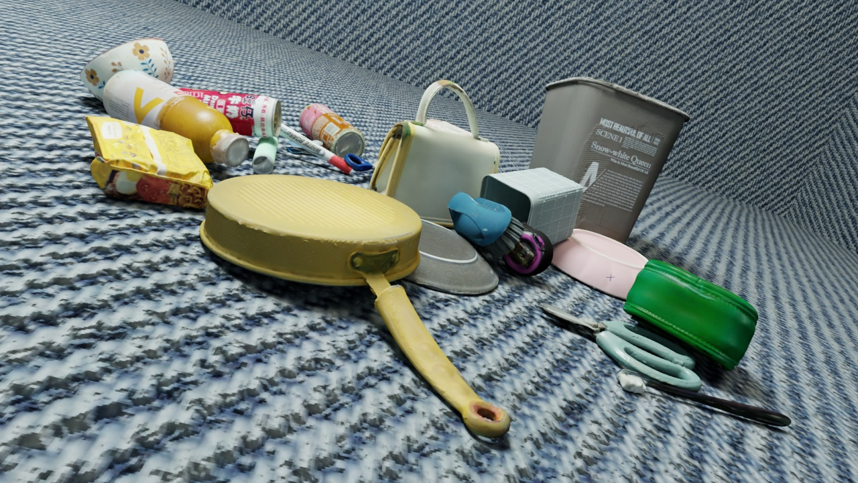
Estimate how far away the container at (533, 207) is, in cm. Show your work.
Edges: (484, 177), (571, 234)
True span across the line of sight ~ 13.8 cm
Span in the image = sqrt((571 - 484)**2 + (234 - 177)**2) = 104 px
Focal length ~ 620 px
Distance = focal length * true span / span in the image = 620 * 13.8 / 104 = 82.3 cm
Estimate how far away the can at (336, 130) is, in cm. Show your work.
Edges: (302, 110), (362, 154)
True span across the line of sight ~ 11.8 cm
Span in the image = sqrt((362 - 302)**2 + (154 - 110)**2) = 74 px
Distance = focal length * true span / span in the image = 620 * 11.8 / 74 = 98.9 cm
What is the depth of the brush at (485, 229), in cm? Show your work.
Edges: (450, 199), (517, 243)
True span across the line of sight ~ 9.5 cm
Span in the image = sqrt((517 - 450)**2 + (243 - 199)**2) = 80 px
Distance = focal length * true span / span in the image = 620 * 9.5 / 80 = 73.6 cm
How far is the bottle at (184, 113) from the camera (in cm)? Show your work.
Edges: (106, 83), (247, 153)
True span across the line of sight ~ 18.1 cm
Span in the image = sqrt((247 - 106)**2 + (153 - 83)**2) = 157 px
Distance = focal length * true span / span in the image = 620 * 18.1 / 157 = 71.5 cm
